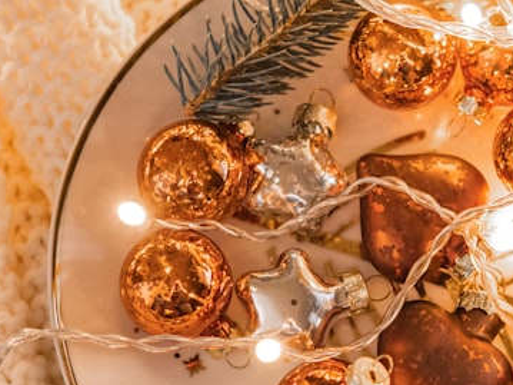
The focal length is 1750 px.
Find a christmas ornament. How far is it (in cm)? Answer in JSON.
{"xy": [297, 299], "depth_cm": 49.2}
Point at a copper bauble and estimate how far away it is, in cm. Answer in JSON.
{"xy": [409, 219], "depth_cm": 49.0}
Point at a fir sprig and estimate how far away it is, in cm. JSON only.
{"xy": [269, 39], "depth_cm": 49.1}
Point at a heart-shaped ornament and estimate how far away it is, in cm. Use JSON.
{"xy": [443, 368], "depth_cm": 48.5}
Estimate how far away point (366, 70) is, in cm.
49.4
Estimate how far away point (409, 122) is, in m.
0.512
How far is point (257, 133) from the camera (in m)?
0.502
